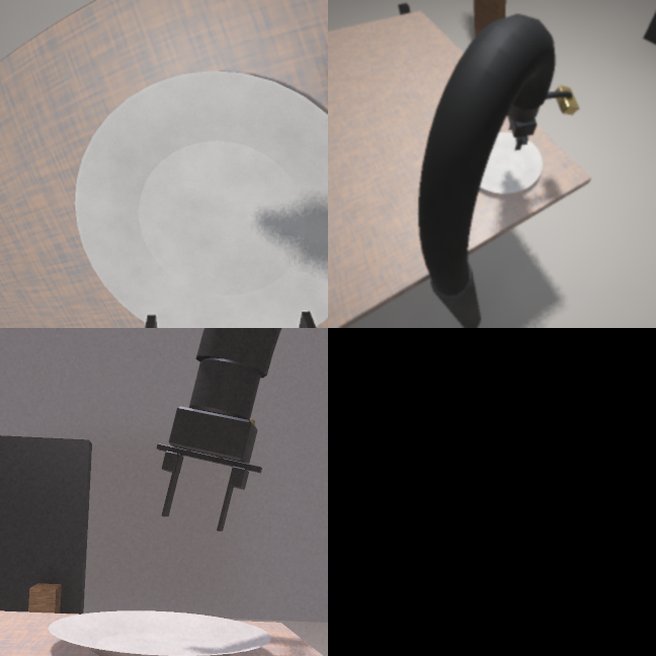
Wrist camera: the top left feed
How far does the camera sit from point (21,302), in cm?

Roughly 35.6 centimetres.

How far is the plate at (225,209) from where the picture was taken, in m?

Roughly 0.245 metres.

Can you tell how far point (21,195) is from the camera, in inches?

Roughly 12.1 inches.

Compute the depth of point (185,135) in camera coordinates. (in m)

Roughly 0.236 metres.

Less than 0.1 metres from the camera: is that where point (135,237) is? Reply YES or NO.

NO.

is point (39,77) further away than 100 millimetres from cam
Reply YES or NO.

YES.

